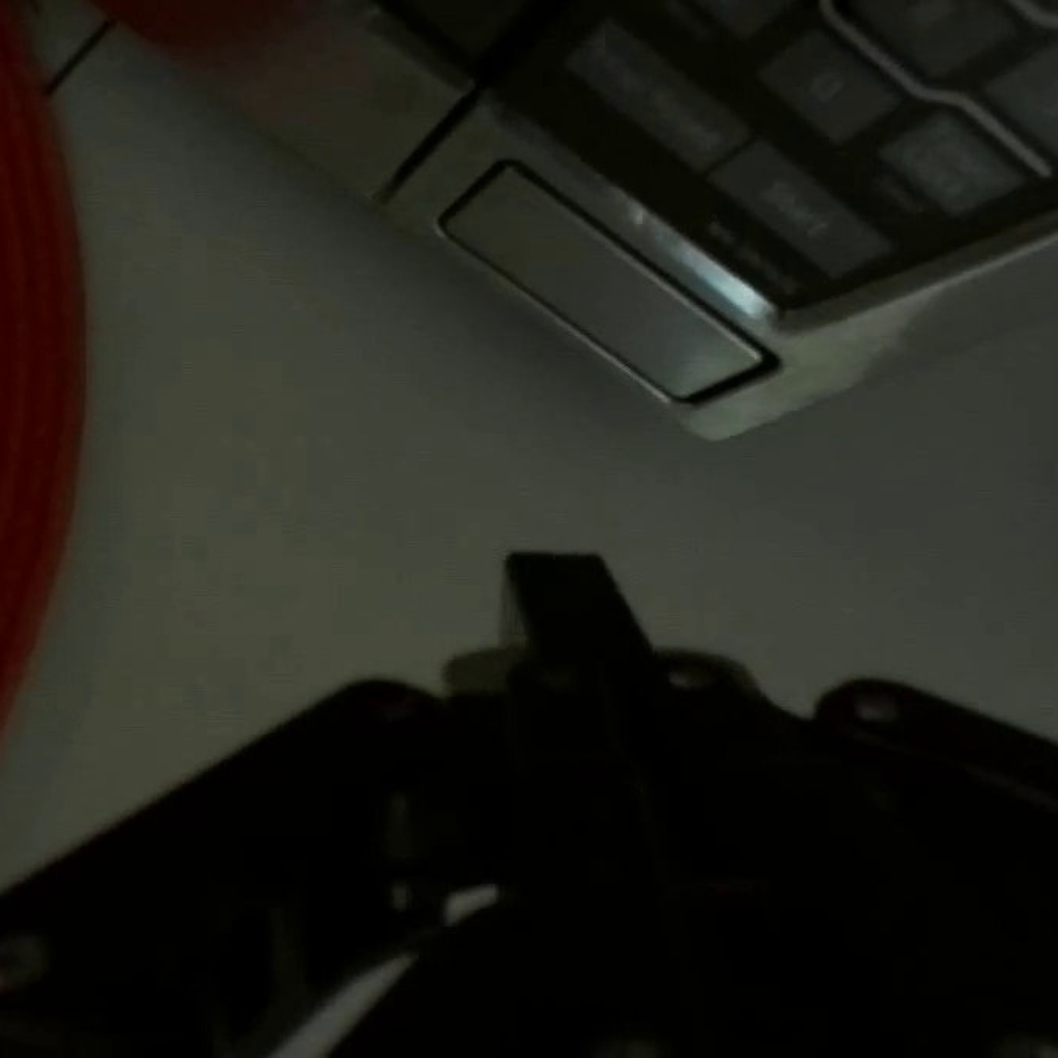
If the robot clears objects from left to right in the image, which does it pick first, the silver rectangular button at column 532, row 238 or the long button at column 761, row 176?
[A] the long button [B] the silver rectangular button
-> B
In image pixels, stepping by dx = x of the silver rectangular button at column 532, row 238 minus x of the long button at column 761, row 176 moves you which way, left or right?
[A] right [B] left
-> B
